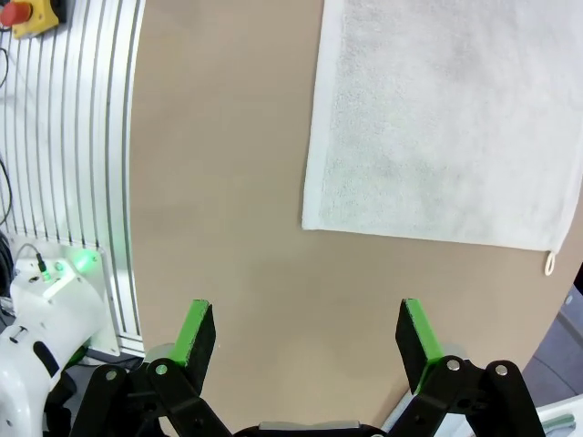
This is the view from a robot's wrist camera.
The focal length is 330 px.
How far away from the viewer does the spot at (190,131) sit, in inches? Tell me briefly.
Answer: From the lens, the spot at (190,131) is about 11.3 inches away.
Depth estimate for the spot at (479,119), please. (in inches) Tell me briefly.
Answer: The spot at (479,119) sits 11.0 inches from the camera.
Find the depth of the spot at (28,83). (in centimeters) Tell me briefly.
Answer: The depth of the spot at (28,83) is 38.0 centimeters.
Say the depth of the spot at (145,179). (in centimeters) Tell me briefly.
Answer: The depth of the spot at (145,179) is 30.4 centimeters.
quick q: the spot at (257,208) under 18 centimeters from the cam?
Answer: nope
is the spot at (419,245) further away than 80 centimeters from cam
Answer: nope
